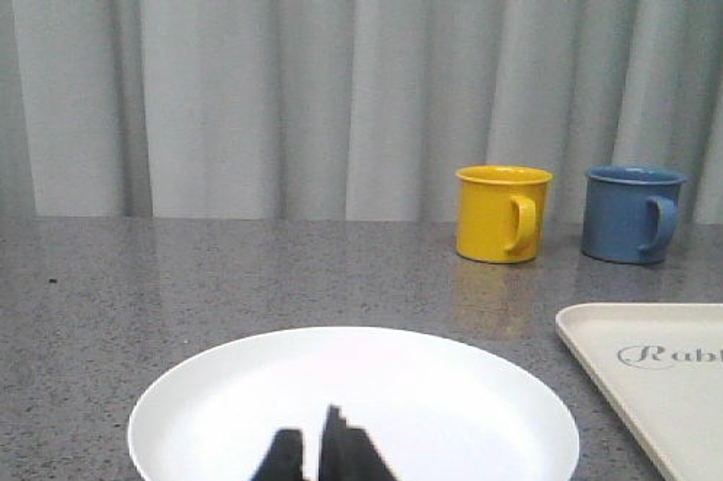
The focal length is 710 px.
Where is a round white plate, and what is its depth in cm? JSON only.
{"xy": [440, 422], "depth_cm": 33.2}
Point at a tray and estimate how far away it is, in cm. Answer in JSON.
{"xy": [701, 394], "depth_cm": 35.2}
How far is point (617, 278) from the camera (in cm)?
54.8
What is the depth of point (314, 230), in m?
0.69
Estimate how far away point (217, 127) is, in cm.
69.4
